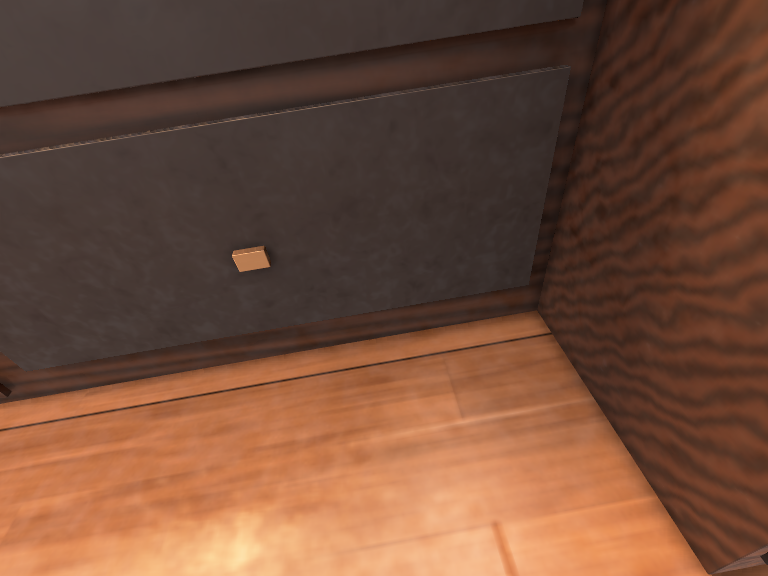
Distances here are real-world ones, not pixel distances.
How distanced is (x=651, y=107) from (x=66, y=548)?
116.1 centimetres

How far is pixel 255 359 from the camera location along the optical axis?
922 millimetres

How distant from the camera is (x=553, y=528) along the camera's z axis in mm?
584

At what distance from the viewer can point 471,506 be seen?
2.036ft

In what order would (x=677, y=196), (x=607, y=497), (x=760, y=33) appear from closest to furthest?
(x=760, y=33), (x=677, y=196), (x=607, y=497)

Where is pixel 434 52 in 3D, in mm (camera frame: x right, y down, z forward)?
(75, -349, 540)

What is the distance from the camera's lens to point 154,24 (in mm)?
459

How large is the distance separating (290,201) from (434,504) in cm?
58.1

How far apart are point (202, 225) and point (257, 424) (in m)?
0.431

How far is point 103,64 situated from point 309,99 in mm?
266

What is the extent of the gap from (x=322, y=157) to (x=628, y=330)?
1.892ft

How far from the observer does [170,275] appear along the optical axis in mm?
699

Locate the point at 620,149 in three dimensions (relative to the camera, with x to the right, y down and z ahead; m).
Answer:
(0.357, -0.209, 0.549)

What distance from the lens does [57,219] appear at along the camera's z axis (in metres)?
0.602

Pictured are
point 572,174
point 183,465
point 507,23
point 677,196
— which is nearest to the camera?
point 677,196

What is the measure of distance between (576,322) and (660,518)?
346 millimetres

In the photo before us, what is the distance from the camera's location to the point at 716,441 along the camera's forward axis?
46.9 centimetres

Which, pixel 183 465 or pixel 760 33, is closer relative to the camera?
pixel 760 33

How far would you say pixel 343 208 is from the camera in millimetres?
655

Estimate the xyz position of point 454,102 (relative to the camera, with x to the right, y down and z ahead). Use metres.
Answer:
(0.109, -0.287, 0.563)

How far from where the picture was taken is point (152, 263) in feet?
2.222

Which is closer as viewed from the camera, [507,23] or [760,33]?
[760,33]

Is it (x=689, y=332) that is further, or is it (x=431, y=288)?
(x=431, y=288)
